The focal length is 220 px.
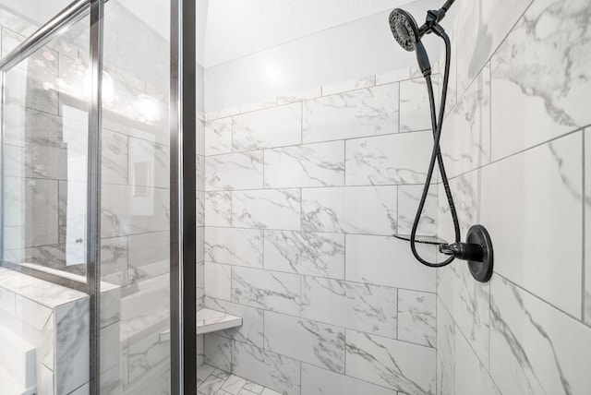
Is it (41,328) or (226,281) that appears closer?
(41,328)

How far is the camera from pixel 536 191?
0.39 meters

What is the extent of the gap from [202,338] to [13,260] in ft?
5.28

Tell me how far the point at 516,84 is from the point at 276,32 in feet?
4.16

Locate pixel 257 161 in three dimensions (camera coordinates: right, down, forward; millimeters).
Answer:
(-251, -233, 1453)

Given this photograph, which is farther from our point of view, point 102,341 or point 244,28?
point 244,28

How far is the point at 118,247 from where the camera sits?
1.43ft

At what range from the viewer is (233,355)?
4.91ft

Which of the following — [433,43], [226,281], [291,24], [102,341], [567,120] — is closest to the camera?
[567,120]

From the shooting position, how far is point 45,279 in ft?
1.25

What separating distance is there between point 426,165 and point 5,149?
1280 millimetres

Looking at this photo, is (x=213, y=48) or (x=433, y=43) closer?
(x=433, y=43)

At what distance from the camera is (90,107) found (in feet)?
1.37

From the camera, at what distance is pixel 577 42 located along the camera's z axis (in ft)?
1.02

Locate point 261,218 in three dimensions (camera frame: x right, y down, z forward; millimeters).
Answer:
(-218, 135, 1435)

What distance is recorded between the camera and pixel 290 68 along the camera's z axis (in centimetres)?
137

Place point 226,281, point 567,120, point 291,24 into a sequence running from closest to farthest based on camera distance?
point 567,120, point 291,24, point 226,281

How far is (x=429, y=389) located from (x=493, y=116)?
1195 mm

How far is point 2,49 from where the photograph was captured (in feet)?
1.04

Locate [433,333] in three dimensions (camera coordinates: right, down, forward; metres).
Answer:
(0.64, 0.63, 1.03)

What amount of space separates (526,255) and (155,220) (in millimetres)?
721

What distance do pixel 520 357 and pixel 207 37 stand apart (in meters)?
1.88

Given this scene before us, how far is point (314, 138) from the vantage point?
129 cm
